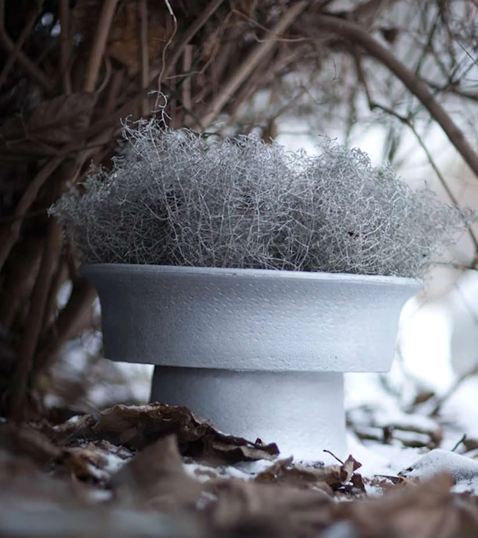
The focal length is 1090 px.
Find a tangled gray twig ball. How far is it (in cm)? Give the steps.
Location: (254, 207)
Endpoints: (67, 194), (467, 223)
Size in pixels = sqrt((467 - 67)^2 + (223 - 194)^2) = 401 px
Actual size: about 31.7 cm
Distance = focal length * actual size / size in pixels = 1090 * 31.7 / 401 = 86.2 cm
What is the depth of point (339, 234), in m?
0.847
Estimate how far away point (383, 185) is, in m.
0.883
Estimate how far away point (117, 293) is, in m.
0.875
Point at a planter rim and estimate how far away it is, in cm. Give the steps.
Location: (246, 271)
Endpoints: (82, 266), (421, 282)
Size in pixels = sqrt((421 - 82)^2 + (282 - 266)^2) = 339 px
Actual size: about 25.8 cm
Distance = focal length * actual size / size in pixels = 1090 * 25.8 / 339 = 83.0 cm
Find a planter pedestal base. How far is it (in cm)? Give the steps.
Location: (264, 406)
Endpoints: (152, 382), (344, 424)
Size in pixels = sqrt((344 - 152)^2 + (424 - 382)^2) = 197 px
Actual size: about 15.8 cm
Distance = focal length * actual size / size in pixels = 1090 * 15.8 / 197 = 87.4 cm
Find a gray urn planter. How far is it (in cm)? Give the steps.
Location: (253, 344)
Endpoints: (102, 320), (390, 363)
Size in pixels = sqrt((390 - 102)^2 + (363 - 320)^2) = 291 px
Actual size: about 22.9 cm
Distance = focal length * actual size / size in pixels = 1090 * 22.9 / 291 = 85.8 cm
